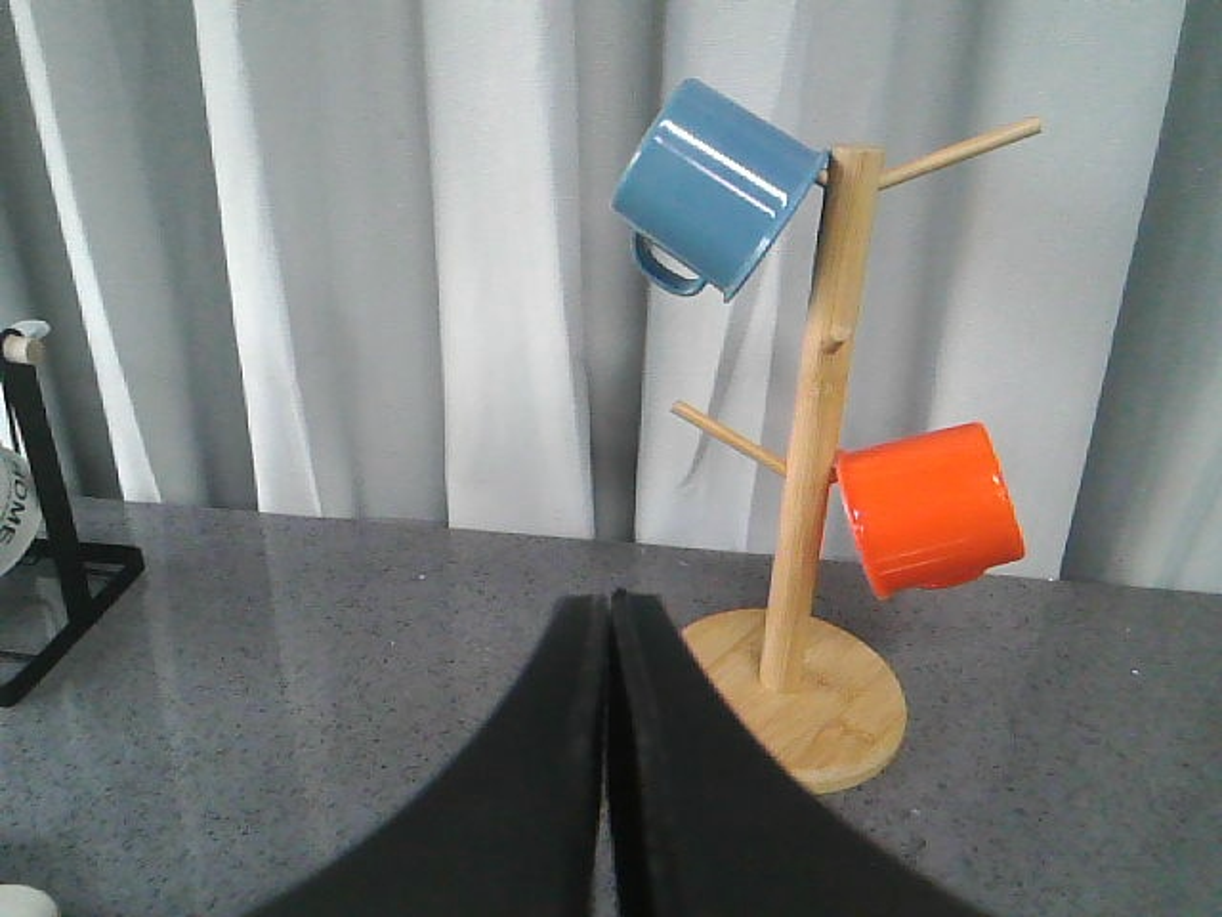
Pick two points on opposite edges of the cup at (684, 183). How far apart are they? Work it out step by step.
Physical size ≈ 6.7 cm
Edges: (636, 152), (773, 239)
Size in the image = √((773 − 636)² + (239 − 152)²) = 162 px
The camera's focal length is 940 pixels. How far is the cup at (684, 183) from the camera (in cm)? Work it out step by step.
Depth = focal length × physical size ÷ size in the image = 940 × 6.7 ÷ 162 = 38.9 cm
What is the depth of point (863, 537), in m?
0.42
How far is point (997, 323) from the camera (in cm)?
54.4
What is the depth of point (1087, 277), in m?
0.52
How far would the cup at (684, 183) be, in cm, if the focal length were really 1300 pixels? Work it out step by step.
Depth = focal length × physical size ÷ size in the image = 1300 × 6.7 ÷ 162 = 53.8 cm
